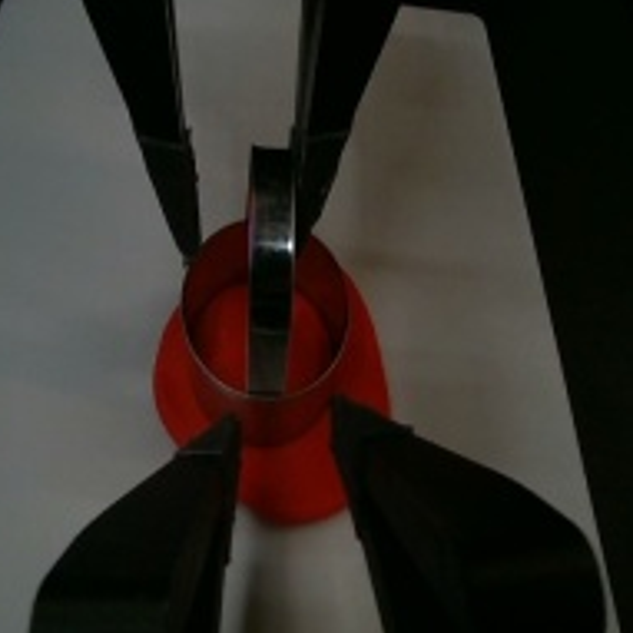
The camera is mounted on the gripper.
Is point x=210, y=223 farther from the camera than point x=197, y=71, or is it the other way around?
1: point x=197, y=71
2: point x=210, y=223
1
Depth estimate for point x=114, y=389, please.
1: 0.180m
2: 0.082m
1
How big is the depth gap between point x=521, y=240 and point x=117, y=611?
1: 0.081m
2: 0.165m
2
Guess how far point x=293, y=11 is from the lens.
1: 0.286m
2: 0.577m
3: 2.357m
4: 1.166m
1
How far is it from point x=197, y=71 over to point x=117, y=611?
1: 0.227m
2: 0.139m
1
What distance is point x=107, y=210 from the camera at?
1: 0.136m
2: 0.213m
2
